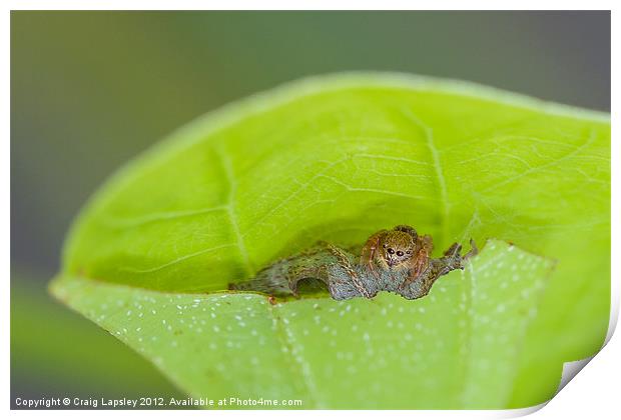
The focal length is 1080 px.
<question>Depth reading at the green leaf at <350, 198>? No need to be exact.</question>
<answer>6 cm</answer>
